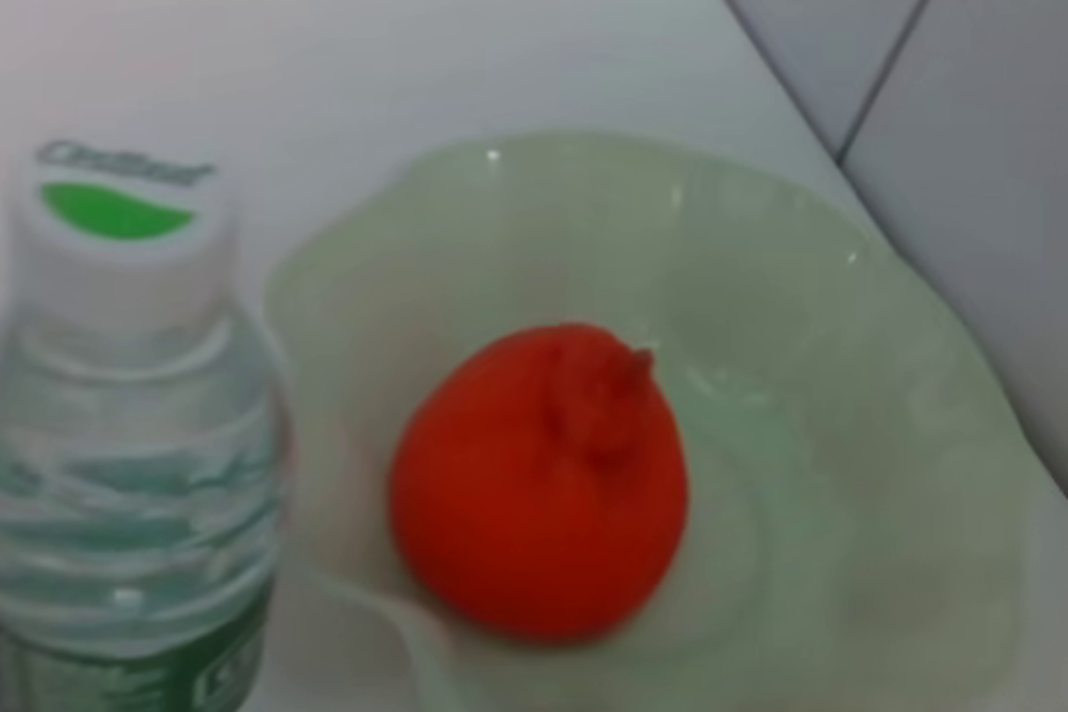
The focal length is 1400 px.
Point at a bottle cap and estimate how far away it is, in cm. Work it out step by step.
Location: (119, 227)
Endpoints: (113, 331), (128, 146)
Apparent size = √((128 − 113)² + (331 − 146)²) = 186 px
Real size ≈ 2.9 cm
Depth = focal length × real size / apparent size = 1400 × 2.9 / 186 = 21.8 cm
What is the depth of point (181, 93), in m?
0.463
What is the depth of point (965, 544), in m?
0.417
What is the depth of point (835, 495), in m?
0.433
